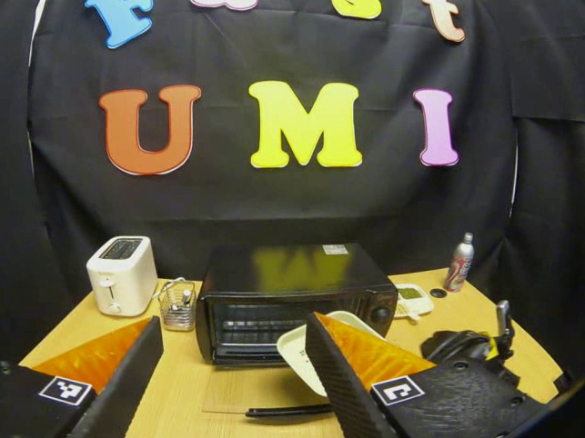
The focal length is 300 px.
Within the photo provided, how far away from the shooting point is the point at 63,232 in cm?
70.6

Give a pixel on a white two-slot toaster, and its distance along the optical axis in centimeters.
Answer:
[121,274], 50.6 centimeters

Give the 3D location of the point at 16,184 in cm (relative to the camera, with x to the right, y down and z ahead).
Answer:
(-76.9, -9.8, 53.9)

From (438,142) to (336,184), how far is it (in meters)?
0.389

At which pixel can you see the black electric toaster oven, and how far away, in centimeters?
(294, 302), 41.4 centimeters

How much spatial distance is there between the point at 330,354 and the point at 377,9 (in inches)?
41.29

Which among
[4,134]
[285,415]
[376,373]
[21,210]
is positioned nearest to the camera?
[376,373]

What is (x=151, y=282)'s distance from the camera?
63.9cm

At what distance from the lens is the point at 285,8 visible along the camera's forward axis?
65.2cm

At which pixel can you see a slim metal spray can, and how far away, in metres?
(459,262), 0.662 metres

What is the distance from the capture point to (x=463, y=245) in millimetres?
665

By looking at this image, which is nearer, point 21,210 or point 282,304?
point 282,304

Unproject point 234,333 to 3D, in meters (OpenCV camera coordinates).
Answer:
(-0.100, 0.244, 0.498)

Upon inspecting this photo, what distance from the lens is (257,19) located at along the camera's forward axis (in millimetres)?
653

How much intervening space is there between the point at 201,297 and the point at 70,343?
1.124ft

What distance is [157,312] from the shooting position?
0.583 metres

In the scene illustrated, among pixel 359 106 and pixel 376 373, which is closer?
pixel 376 373

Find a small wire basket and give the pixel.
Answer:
(178, 306)

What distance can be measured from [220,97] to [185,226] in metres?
0.425

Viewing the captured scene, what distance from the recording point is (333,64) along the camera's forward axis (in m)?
0.735

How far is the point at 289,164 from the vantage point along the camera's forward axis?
784mm
